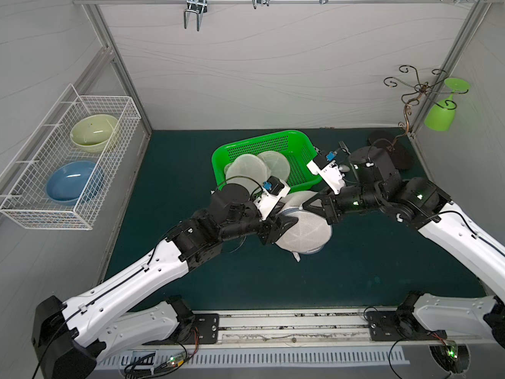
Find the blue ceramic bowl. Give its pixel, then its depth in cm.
(65, 184), 65.6 cm
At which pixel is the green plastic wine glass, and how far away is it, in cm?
(441, 116), 96.6 cm
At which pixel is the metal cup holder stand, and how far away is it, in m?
(425, 88), 0.918 m
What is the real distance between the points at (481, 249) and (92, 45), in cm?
111.4
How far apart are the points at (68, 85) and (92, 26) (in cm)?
27.0
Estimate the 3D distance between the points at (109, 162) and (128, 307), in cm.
35.3
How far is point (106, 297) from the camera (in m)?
0.429
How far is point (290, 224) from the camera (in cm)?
66.3
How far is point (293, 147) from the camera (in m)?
1.119
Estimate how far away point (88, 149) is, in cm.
68.5
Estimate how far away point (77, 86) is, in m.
0.796
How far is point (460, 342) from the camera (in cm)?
73.2
